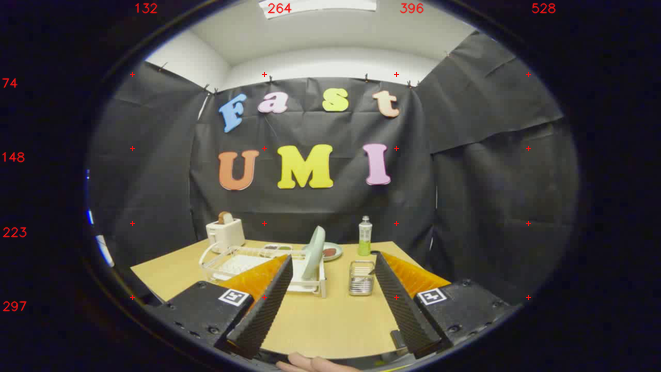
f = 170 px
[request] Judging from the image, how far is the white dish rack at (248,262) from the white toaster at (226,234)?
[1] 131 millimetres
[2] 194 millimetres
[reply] 2
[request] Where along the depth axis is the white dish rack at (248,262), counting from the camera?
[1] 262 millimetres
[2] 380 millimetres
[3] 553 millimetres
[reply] 3
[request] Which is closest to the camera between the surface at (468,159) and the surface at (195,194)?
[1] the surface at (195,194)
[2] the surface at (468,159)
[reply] 2
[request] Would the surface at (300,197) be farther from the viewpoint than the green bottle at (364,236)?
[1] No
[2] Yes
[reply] 2
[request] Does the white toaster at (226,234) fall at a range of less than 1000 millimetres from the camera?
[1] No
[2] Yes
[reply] 2
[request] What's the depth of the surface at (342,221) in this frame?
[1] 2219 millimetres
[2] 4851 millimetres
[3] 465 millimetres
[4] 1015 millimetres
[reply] 4
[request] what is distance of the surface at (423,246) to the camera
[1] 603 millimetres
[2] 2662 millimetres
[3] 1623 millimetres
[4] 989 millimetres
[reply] 4
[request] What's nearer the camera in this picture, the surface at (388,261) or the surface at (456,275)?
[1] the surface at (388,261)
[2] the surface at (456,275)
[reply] 1
